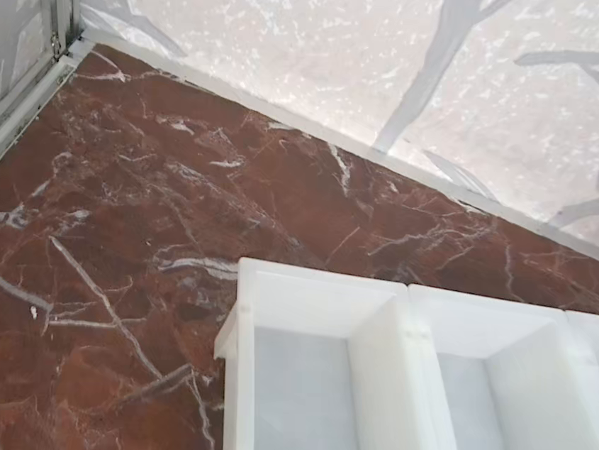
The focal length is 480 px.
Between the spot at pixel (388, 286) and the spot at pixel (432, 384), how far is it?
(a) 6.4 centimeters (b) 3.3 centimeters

(a) 6.4 centimeters

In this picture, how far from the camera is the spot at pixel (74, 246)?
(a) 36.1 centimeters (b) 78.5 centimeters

(a) 36.1 centimeters

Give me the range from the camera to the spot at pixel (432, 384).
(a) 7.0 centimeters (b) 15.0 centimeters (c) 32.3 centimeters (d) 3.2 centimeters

(c) 32.3 centimeters

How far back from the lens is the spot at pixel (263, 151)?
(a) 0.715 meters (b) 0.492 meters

(b) 0.492 meters

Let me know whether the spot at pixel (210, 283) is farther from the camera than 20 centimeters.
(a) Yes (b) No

(a) Yes

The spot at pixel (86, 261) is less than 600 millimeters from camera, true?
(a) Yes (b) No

(a) Yes

